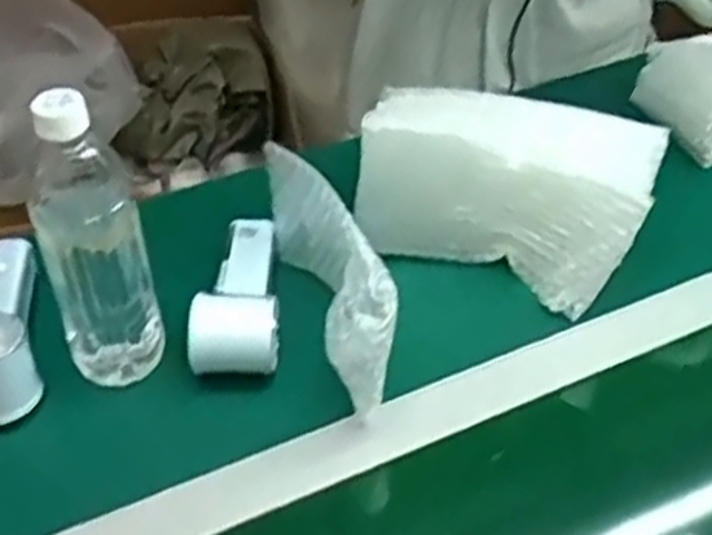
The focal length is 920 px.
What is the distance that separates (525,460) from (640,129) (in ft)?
0.889

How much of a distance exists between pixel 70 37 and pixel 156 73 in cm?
31.6

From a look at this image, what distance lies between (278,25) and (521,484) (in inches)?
45.36

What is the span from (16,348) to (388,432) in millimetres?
260

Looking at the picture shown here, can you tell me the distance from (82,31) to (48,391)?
0.884 m

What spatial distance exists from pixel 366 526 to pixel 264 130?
106.6 centimetres

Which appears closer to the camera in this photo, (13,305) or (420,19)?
(13,305)

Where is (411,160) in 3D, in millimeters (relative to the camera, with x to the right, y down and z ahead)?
(40, -78, 665)

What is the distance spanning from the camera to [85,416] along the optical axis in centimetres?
65.6

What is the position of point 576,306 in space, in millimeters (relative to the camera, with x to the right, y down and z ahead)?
(166, 30, 694)

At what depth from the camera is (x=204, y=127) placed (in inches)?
63.78

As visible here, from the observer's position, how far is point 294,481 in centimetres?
60.9

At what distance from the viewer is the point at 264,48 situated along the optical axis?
1740mm

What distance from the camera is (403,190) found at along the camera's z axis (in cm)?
69.7

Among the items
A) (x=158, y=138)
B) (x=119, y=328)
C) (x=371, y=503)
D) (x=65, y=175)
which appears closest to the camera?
(x=65, y=175)

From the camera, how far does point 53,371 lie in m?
0.660

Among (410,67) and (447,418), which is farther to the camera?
(410,67)

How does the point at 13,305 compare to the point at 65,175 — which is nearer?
the point at 65,175

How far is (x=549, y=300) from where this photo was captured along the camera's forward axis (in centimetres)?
70.2

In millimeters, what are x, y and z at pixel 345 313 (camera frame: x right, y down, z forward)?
(-7, 31, 617)

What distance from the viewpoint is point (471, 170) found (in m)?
0.662

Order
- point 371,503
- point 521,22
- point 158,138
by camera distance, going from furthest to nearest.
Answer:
point 158,138
point 521,22
point 371,503

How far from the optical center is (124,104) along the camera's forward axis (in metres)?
1.395
